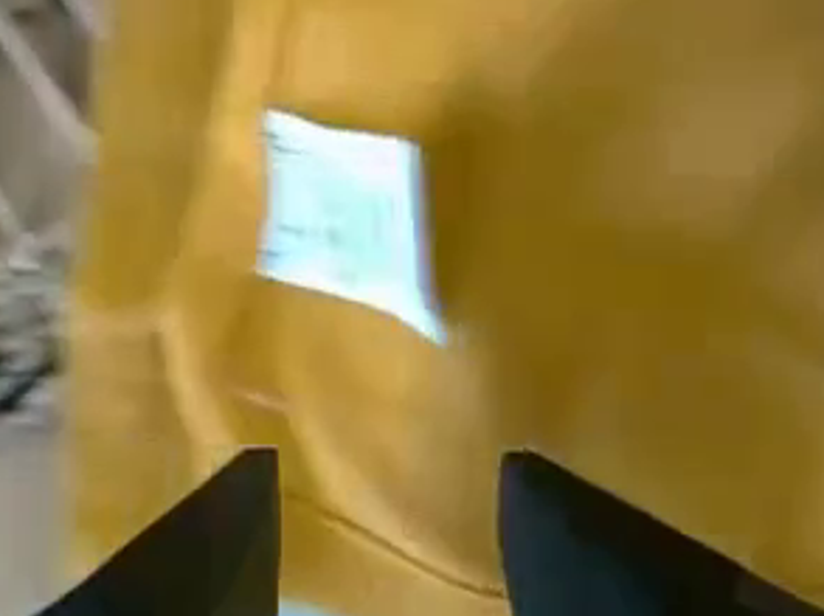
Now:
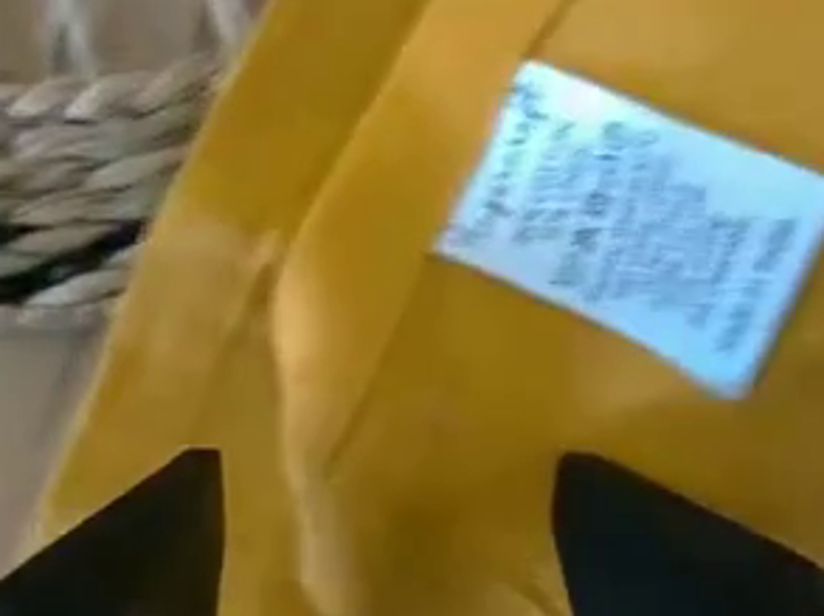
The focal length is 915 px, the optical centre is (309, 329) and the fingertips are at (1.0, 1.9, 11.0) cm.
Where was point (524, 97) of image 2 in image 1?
[271, 138]
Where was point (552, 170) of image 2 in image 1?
[304, 189]
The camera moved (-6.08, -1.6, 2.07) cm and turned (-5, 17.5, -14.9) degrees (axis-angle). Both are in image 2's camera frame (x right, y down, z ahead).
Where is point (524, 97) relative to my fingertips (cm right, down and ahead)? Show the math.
In image 1: (271, 138)
Lens distortion: small
Without the rotation = (271, 138) rotated by (5, -17.5, 14.9) degrees = (44, -1)
Shift in x = 44 − 524 = -480 px
Pixels from centre = 44 − 309 = -265 px
Depth = (focal length × move right − pixels from centre × move ahead) ÷ shift = (915 × (-6.08) − (-265) × 2.07) ÷ (-480) = (-5563.2 − (-548.55)) ÷ (-480) = -5014.65 ÷ (-480) = 10.4 cm
Right of the camera = (x − centre x) × depth ÷ focal length = (524 − 309) × 10.4 ÷ 915 = 2.4 cm
Down from the camera = (y − centre y) × depth ÷ focal length = (97 − 329) × 10.4 ÷ 915 = -2.6 cm
Offset = (right, down, depth) − fingertips = (2.4, -2.6, 10.4) − (1.0, 1.9, 11.0) = (1.4, -4.5, -0.6) cm
Is that point where the fingertips would close? no
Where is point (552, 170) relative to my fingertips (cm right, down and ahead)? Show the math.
In image 1: (304, 189)
Lens distortion: small
Without the rotation = (304, 189) rotated by (5, -17.5, 14.9) degrees = (66, 64)
Shift in x = 66 − 552 = -486 px
Pixels from centre = 66 − 309 = -243 px
Depth = (focal length × move right − pixels from centre × move ahead) ÷ shift = (915 × (-6.08) − (-243) × 2.07) ÷ (-486) = (-5563.2 − (-503.01)) ÷ (-486) = -5060.19 ÷ (-486) = 10.4 cm
Right of the camera = (x − centre x) × depth ÷ focal length = (552 − 309) × 10.4 ÷ 915 = 2.8 cm
Down from the camera = (y − centre y) × depth ÷ focal length = (170 − 329) × 10.4 ÷ 915 = -1.8 cm
Offset = (right, down, depth) − fingertips = (2.8, -1.8, 10.4) − (1.0, 1.9, 11.0) = (1.8, -3.7, -0.6) cm
Is that point where the fingertips would close? no
